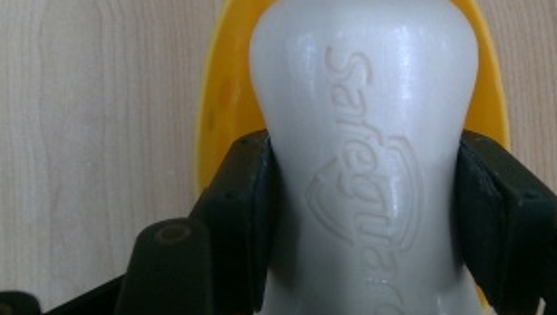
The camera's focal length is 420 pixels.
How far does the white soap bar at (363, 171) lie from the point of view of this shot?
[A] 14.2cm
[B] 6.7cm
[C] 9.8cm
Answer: B
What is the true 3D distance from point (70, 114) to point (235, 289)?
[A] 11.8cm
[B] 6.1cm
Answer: A
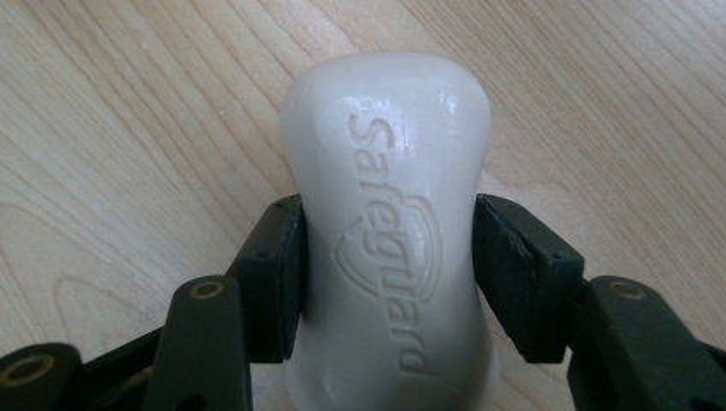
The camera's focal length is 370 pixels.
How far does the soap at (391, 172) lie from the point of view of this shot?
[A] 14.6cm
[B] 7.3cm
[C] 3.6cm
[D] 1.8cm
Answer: B
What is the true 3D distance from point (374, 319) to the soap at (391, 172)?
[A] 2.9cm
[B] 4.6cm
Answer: A
